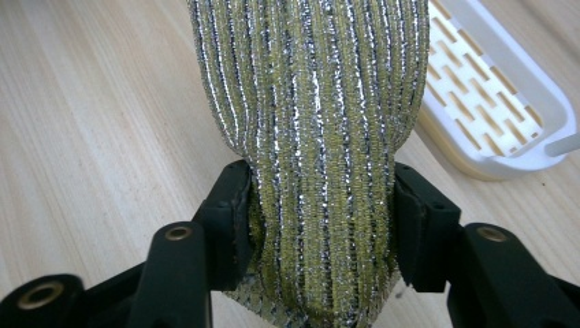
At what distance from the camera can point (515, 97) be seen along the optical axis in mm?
183

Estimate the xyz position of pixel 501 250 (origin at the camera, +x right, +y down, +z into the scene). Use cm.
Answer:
(4.4, 1.8, 6.2)

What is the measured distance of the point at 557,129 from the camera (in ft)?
0.545

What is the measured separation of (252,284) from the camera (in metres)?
0.088

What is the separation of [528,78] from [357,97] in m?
0.162

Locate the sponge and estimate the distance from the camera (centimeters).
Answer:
(315, 123), 7.7 centimeters

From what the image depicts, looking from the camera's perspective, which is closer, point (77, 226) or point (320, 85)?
point (320, 85)

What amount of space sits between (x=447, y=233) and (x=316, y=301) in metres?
0.038

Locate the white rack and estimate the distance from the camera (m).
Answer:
(499, 111), 0.181 m

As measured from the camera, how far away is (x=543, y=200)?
17.6cm

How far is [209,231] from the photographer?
7.4cm

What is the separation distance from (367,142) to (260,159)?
0.029 metres

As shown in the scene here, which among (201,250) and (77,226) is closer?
(201,250)

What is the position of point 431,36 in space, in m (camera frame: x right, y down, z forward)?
(0.096, -0.086, 0.199)

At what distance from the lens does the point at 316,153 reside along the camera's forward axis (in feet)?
0.254

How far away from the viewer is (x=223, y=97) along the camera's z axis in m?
0.085

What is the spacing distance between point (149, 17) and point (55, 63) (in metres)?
0.069

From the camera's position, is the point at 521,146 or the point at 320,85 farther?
the point at 521,146

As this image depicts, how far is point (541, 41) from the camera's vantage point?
207 millimetres
